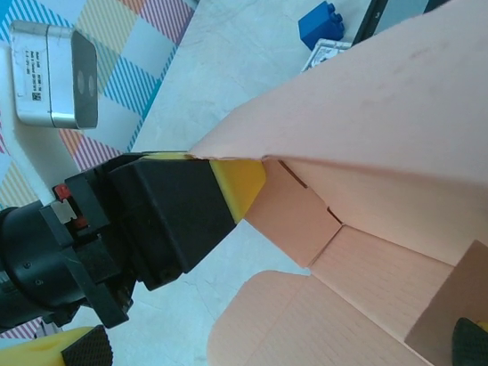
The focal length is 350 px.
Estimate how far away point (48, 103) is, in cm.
14.6
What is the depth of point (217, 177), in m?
0.17
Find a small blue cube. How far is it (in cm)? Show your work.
Pixel: (321, 22)
Opposite edges: (302, 41), (339, 15)
Size in pixels = sqrt((339 - 302)^2 + (41 - 15)^2) = 45 px
True size: about 4.8 cm
Depth = focal length * true size / size in pixels = 350 * 4.8 / 45 = 37.3 cm
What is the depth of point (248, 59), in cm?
51.5
